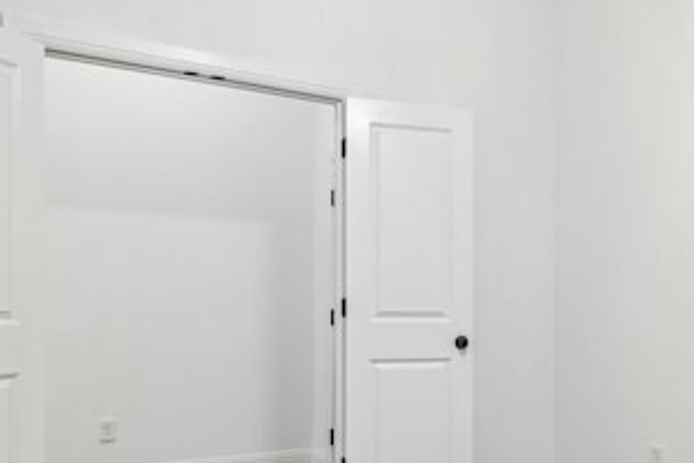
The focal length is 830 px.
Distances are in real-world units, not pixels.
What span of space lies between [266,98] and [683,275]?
133 inches

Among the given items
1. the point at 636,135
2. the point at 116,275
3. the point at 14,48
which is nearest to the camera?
the point at 14,48

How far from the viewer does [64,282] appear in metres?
5.37

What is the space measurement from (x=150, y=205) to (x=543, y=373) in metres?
2.74

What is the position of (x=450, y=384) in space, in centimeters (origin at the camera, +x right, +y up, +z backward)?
(51, -76, -405)

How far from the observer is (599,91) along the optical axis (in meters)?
4.30

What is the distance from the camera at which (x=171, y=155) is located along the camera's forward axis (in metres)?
5.73

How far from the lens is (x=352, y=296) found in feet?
13.0

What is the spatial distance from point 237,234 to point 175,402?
1178 mm

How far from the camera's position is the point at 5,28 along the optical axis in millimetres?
3406

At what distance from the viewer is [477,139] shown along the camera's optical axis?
14.6ft

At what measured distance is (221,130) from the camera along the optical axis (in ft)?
19.3

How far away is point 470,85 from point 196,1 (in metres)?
1.44

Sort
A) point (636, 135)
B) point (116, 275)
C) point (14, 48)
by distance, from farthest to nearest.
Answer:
point (116, 275)
point (636, 135)
point (14, 48)

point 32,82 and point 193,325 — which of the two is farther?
point 193,325

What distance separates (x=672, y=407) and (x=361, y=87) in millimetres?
2146

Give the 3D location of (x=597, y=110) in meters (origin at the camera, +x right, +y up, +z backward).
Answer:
(1.32, 0.64, -4.31)

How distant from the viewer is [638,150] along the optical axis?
3981 mm

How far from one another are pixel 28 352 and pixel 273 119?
3111 mm

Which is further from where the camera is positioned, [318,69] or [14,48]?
[318,69]

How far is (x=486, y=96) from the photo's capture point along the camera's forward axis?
4.50 meters

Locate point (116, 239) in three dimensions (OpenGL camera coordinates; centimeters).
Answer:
(-140, -7, -552)

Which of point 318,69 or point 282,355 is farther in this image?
point 282,355
